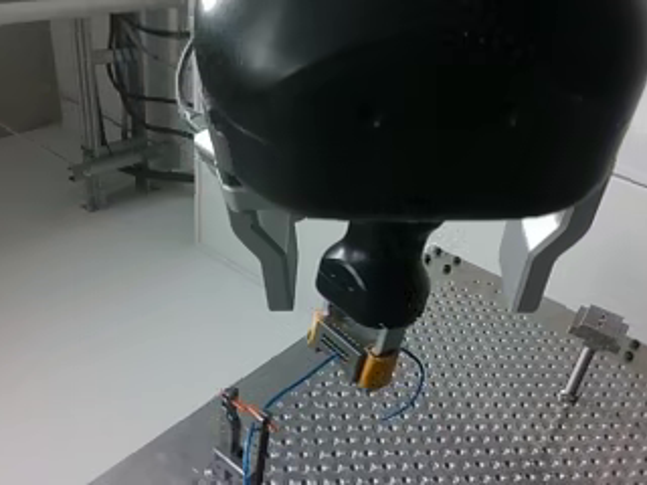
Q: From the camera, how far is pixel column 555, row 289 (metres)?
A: 1.22 m
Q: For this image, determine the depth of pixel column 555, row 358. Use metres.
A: 0.67 m
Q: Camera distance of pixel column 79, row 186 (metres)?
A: 2.32 m
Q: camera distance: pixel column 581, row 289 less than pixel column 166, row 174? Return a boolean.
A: True
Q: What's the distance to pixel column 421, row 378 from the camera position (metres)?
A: 0.61 m
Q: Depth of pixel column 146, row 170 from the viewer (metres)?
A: 2.26 m
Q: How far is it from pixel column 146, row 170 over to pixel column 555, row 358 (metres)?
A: 1.86 m
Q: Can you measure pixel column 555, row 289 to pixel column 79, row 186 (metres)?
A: 1.77 m
